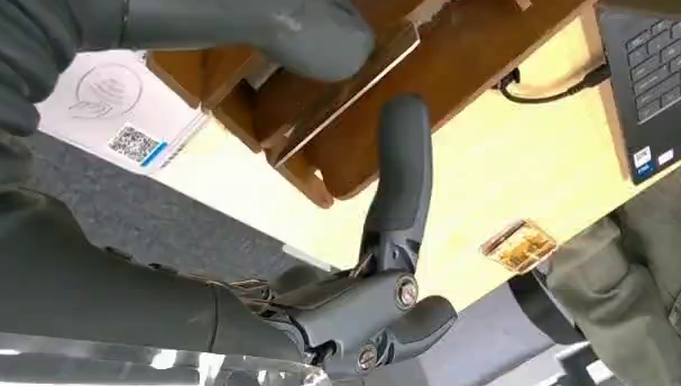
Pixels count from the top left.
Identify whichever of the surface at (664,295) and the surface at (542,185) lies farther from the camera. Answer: the surface at (664,295)
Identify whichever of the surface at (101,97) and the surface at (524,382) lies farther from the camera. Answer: the surface at (524,382)
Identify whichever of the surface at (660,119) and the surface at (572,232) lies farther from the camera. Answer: the surface at (572,232)
